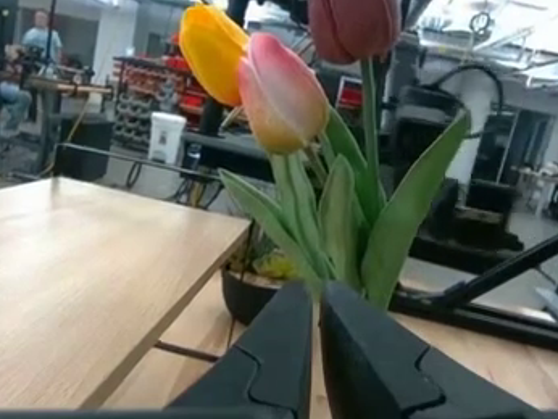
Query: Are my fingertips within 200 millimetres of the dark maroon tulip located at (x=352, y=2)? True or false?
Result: True.
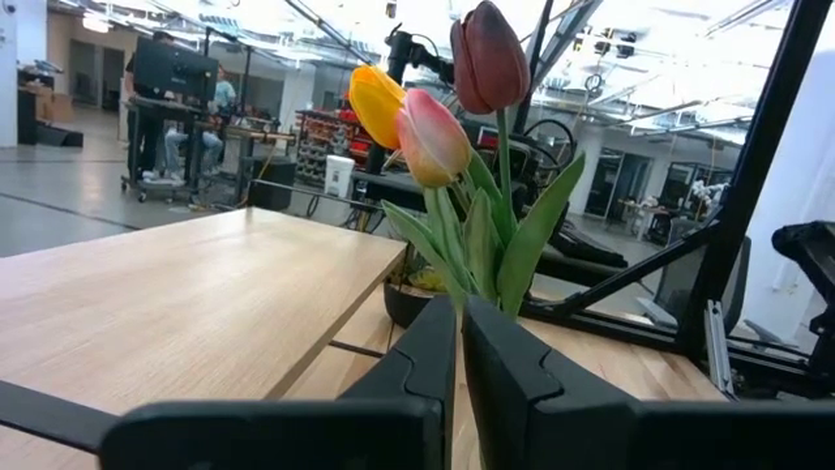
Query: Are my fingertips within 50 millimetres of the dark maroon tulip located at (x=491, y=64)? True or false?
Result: False.
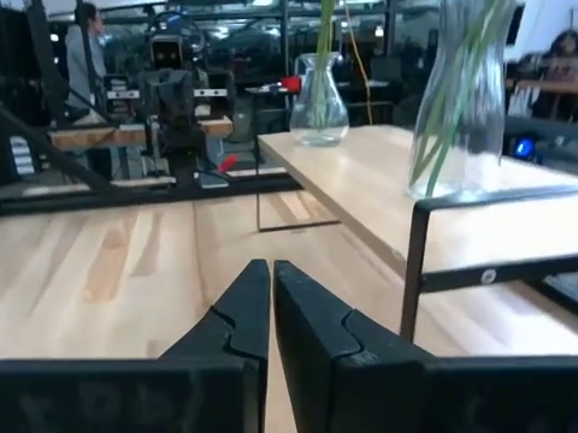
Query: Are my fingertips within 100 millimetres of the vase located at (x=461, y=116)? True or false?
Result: False.
